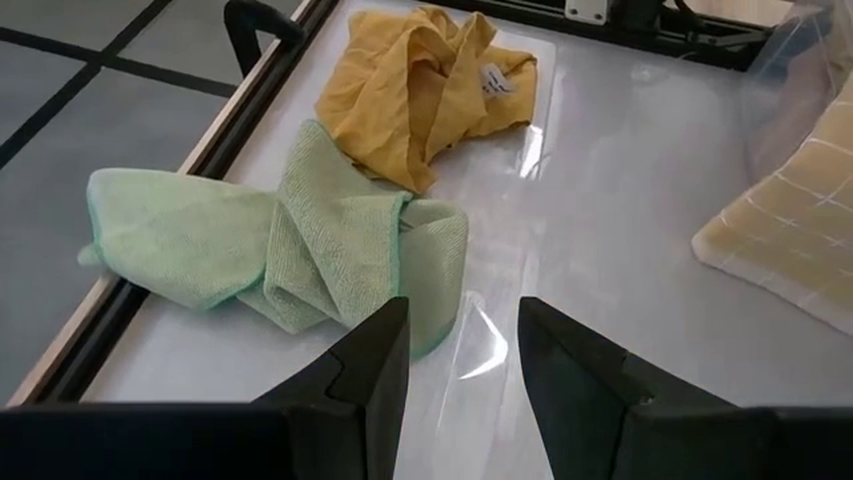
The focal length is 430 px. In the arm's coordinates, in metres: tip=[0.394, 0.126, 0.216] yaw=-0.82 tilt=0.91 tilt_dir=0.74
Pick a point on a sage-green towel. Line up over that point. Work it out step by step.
Sage-green towel: at (327, 246)
Going straight down, the gripper lands at: (438, 443)
Error right in the picture ≈ -0.080 m
Error up in the picture ≈ 0.117 m
Picture right, in the arm's axes = (cos(yaw), sin(yaw)) = (cos(-0.82), sin(-0.82)) = (0.682, -0.731)
Picture up, in the arm's axes = (-sin(yaw), cos(yaw)) = (0.731, 0.682)
Move = error right × picture right + error up × picture up = -0.080 × (0.682, -0.731) + 0.117 × (0.731, 0.682) = (0.031, 0.138) m
New position = tip + move = (0.394, 0.126) + (0.031, 0.138) = (0.425, 0.264) m
Length of the move = √(0.031² + 0.138²) = 0.141 m
Already lined up (within 0.02 m)? 0.141 ≥ 0.02, so no
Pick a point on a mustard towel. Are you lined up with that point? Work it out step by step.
Mustard towel: at (407, 102)
Going straight down, the gripper lands at: (438, 443)
Error right in the picture ≈ -0.029 m
Error up in the picture ≈ 0.257 m
Picture right, in the arm's axes = (cos(yaw), sin(yaw)) = (cos(-0.82), sin(-0.82)) = (0.682, -0.731)
Picture up, in the arm's axes = (-sin(yaw), cos(yaw)) = (0.731, 0.682)
Move = error right × picture right + error up × picture up = -0.029 × (0.682, -0.731) + 0.257 × (0.731, 0.682) = (0.168, 0.196) m
New position = tip + move = (0.394, 0.126) + (0.168, 0.196) = (0.562, 0.322) m
Length of the move = √(0.168² + 0.196²) = 0.258 m
Lined up (within 0.02 m)? 0.258 ≥ 0.02, so no
